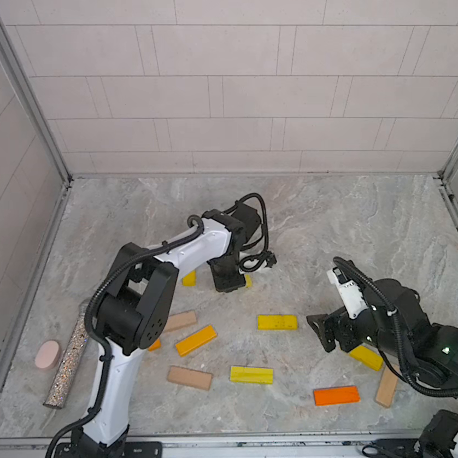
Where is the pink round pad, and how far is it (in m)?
(47, 355), 0.859 m
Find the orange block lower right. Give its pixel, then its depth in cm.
(328, 395), 82.7 cm
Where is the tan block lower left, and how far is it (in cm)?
(179, 375), 85.2 cm
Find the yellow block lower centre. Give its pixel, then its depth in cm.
(248, 375), 84.5 cm
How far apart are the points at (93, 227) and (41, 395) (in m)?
0.44
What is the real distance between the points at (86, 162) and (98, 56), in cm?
35.5
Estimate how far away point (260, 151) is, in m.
1.20
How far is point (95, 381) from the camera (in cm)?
60.2
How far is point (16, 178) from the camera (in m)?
1.01
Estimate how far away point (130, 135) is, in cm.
115.0
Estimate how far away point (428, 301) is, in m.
0.97
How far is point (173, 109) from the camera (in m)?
1.08
